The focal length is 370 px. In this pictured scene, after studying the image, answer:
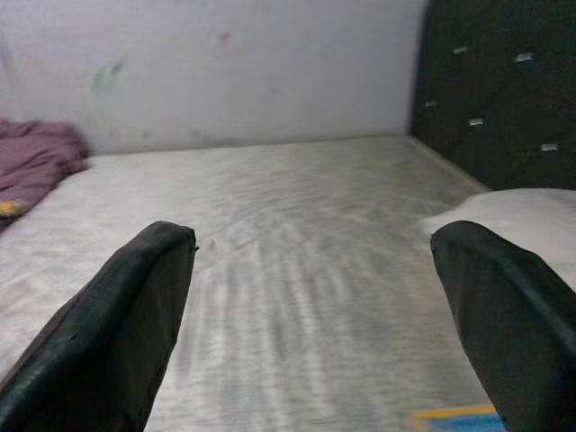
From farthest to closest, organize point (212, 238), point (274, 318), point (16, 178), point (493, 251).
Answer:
point (16, 178) > point (212, 238) > point (274, 318) > point (493, 251)

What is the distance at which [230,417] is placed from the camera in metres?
0.465

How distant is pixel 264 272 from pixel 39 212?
68.3cm

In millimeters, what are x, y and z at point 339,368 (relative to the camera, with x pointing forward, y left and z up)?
(523, -73, -223)

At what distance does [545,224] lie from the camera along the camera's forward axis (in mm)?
562

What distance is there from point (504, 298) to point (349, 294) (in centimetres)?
60.5

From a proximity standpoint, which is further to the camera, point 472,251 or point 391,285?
point 391,285

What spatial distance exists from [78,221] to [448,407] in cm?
89.6

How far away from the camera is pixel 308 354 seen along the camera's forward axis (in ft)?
1.794

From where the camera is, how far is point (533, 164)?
0.840 meters

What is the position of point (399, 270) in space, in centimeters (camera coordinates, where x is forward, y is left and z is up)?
(71.8, -21.6, -11.3)

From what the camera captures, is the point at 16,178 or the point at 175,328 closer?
the point at 175,328

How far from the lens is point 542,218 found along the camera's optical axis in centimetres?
57.8

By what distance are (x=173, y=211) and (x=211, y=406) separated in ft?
1.886

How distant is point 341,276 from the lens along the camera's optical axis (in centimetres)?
70.5

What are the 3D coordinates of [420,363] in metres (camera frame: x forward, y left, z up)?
(0.529, -0.191, -0.217)

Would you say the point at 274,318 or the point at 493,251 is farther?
the point at 274,318

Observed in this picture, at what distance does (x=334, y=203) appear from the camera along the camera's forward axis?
0.962 metres

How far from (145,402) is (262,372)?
1.601 ft

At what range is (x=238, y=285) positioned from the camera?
2.256 ft

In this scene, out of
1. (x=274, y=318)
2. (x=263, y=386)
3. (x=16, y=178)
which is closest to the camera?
(x=263, y=386)

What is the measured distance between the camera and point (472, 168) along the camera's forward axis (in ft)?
3.454

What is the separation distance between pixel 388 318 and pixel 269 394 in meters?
0.235
